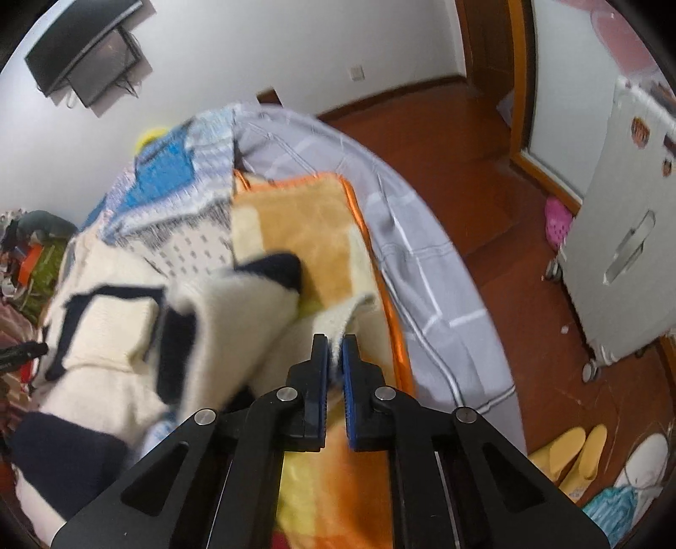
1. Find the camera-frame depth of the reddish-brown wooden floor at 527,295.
The reddish-brown wooden floor at 527,295 sits about 0.621 metres away.
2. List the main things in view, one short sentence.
There's a bed with clothes and blankets, a gripper, a wheeled suitcase, slippers, a pink shoe, a wall-mounted screen and a door.
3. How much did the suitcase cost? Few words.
Can't tell from the photo
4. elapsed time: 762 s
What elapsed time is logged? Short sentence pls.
The logged elapsed time is 762 s.
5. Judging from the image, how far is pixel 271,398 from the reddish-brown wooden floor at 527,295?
Roughly 0.821 metres in a straight line.
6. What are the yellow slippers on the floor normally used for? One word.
Footwear
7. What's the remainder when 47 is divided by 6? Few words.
The remainder is 5
